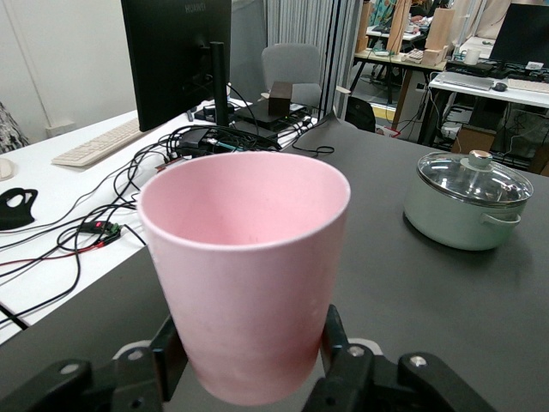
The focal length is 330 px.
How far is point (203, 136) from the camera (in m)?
1.056
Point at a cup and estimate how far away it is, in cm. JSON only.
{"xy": [244, 227], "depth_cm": 14.9}
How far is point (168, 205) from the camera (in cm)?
11.7
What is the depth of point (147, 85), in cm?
80.3
